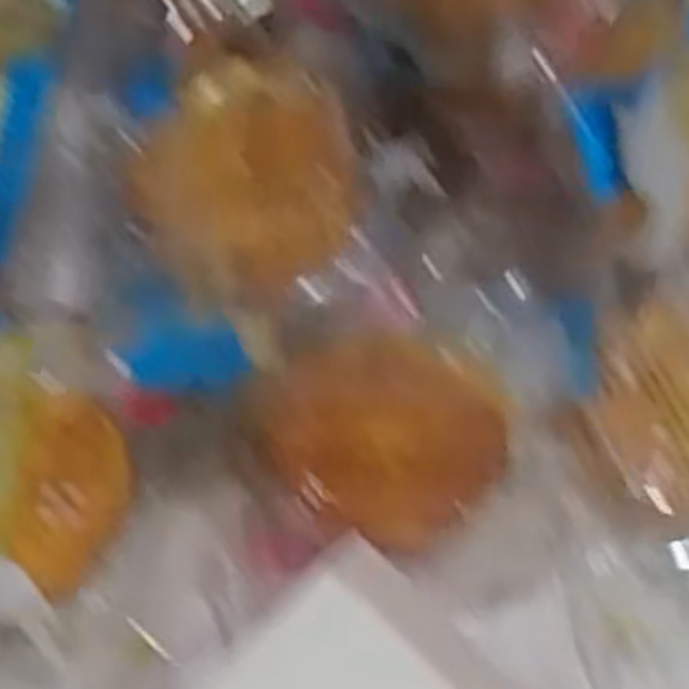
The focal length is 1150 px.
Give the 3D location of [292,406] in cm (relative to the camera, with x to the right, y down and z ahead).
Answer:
(-1.4, 1.7, 30.8)

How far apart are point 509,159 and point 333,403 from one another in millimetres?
103

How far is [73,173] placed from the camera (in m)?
0.35

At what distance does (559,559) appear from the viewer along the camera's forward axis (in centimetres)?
32.7

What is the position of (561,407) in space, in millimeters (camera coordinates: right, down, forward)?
(60, 18, 325)

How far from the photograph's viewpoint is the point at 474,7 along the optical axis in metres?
0.30

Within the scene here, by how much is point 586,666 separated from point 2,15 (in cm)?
23.7

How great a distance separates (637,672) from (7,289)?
0.21 m

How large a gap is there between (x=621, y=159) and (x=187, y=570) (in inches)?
6.56

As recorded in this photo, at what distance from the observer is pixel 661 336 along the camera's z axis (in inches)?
12.98

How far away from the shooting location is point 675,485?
32.1cm

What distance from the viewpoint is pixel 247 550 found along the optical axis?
325 millimetres

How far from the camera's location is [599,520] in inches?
12.80

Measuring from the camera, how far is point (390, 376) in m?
0.30

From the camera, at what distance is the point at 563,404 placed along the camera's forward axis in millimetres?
324

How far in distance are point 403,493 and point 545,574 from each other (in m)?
0.05

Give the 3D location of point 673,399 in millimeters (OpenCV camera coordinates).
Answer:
(89, 15, 324)

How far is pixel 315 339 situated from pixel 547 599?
100 mm
